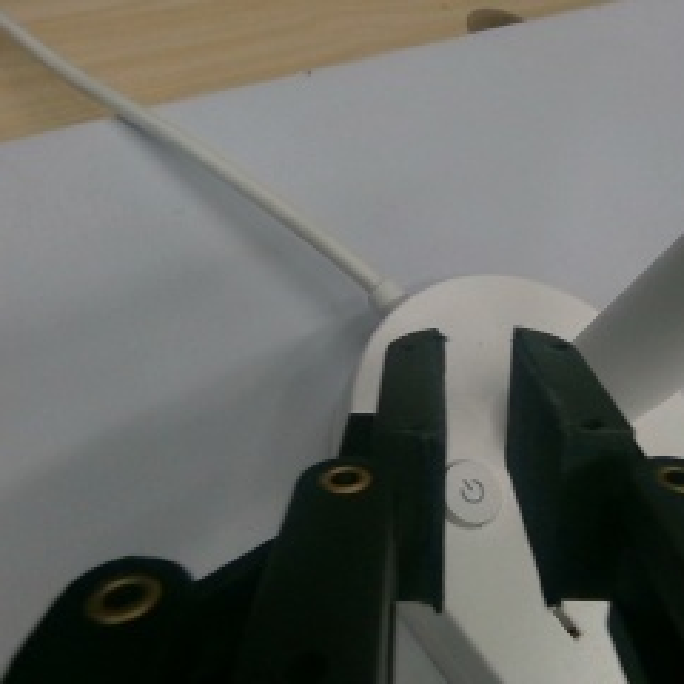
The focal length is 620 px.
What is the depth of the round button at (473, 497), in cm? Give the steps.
True size ≈ 1.5 cm
Endpoints: (473, 463), (473, 525)
Apparent size = 525 - 463 = 62 px
Depth = focal length · true size / apparent size = 620 · 1.5 / 62 = 15.0 cm
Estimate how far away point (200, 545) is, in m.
0.15
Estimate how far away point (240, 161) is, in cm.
21.6
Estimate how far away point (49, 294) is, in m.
0.17
